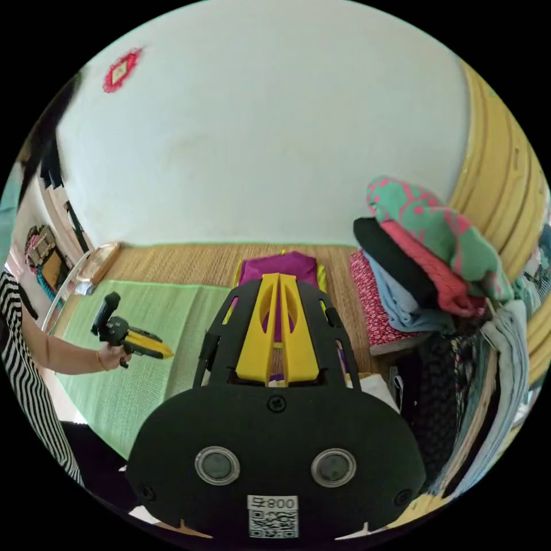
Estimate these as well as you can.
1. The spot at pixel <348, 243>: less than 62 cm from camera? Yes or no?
no
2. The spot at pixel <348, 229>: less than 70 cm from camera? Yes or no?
no
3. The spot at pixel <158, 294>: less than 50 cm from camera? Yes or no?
no
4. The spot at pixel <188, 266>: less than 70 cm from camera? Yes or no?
no
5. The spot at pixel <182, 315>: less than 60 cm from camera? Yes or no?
no
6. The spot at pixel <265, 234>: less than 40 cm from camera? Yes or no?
no
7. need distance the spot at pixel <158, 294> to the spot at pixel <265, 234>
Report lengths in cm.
78.3 cm
